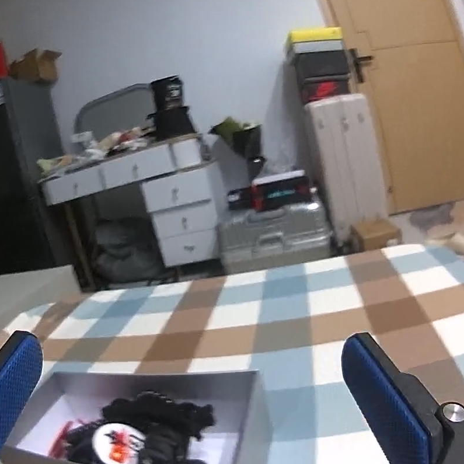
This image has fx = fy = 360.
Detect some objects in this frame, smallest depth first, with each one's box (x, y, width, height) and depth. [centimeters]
cardboard box: [352, 219, 50, 32], 135.5 cm
silver suitcase: [219, 197, 113, 77], 146.0 cm
white suitcase: [305, 94, 83, 148], 148.9 cm
yellow box: [288, 27, 55, 18], 149.5 cm
cardboard box: [10, 48, 52, 35], 210.9 cm

